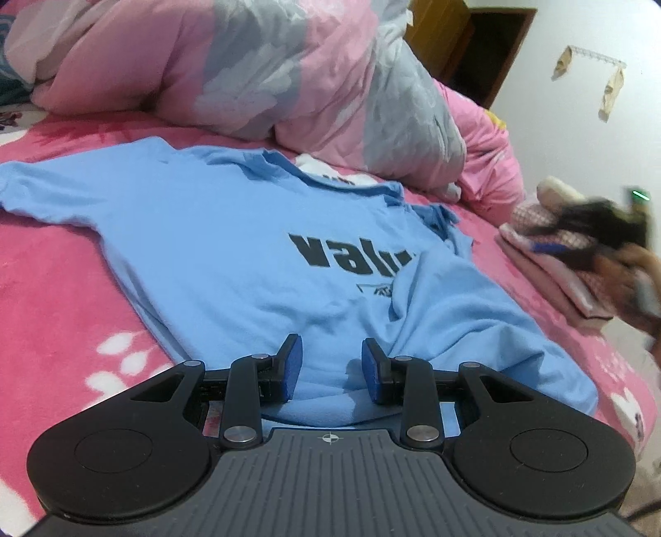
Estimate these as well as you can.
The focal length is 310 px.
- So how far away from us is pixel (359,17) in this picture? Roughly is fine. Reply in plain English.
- From the lens, pixel (359,17) is about 15 inches away.
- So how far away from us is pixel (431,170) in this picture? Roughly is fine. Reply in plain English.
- From the lens, pixel (431,170) is about 22 inches away.
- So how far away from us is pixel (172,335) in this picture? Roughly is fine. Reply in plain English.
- From the lens, pixel (172,335) is about 5 inches away.
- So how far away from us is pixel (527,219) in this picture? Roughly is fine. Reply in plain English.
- From the lens, pixel (527,219) is about 21 inches away.
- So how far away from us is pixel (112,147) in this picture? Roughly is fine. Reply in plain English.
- From the lens, pixel (112,147) is about 10 inches away.
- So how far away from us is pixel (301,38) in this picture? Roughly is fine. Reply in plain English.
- From the lens, pixel (301,38) is about 12 inches away.
